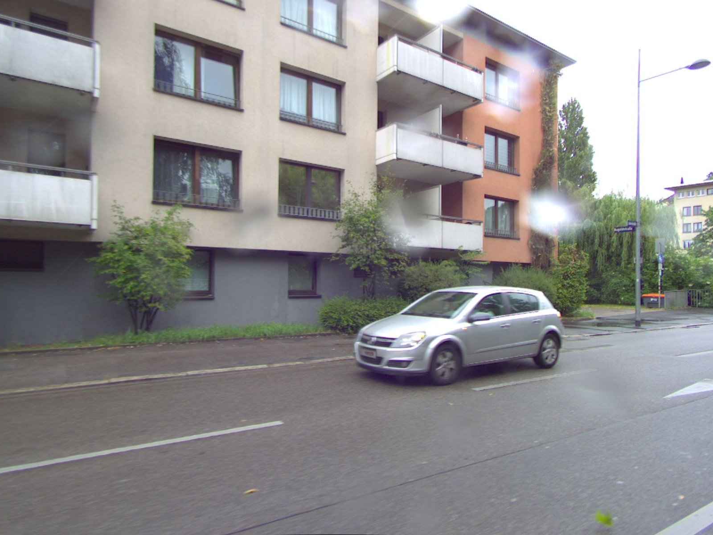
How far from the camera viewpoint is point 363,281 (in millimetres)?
15345

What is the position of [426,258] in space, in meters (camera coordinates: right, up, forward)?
(2.35, 0.29, 15.06)

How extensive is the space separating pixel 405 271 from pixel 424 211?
2285mm

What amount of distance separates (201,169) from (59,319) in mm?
5071

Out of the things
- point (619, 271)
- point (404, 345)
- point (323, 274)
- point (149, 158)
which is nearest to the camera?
point (404, 345)

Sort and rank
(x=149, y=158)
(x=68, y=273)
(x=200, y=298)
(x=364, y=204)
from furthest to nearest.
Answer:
(x=364, y=204)
(x=200, y=298)
(x=149, y=158)
(x=68, y=273)

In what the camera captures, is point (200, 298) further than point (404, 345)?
Yes

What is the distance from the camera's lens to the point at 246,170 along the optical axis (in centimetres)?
1229

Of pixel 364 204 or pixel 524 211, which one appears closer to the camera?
pixel 364 204

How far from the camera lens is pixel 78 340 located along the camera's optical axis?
9215 mm

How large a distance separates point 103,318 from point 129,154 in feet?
12.9

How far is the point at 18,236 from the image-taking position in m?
9.48

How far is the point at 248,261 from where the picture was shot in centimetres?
1272

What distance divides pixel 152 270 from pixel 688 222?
92312 mm

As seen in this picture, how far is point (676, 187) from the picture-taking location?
7955 centimetres

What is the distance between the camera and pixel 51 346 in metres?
8.64

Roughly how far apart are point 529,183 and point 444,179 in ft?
16.0

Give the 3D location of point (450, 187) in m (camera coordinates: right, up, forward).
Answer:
(3.80, 3.12, 17.97)

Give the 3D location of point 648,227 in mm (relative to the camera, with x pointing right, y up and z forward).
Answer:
(18225, 2406, 28406)

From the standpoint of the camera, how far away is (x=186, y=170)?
11.8 meters

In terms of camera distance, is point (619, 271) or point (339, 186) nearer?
point (339, 186)

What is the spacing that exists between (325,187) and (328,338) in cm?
757

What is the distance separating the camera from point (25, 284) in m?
9.52
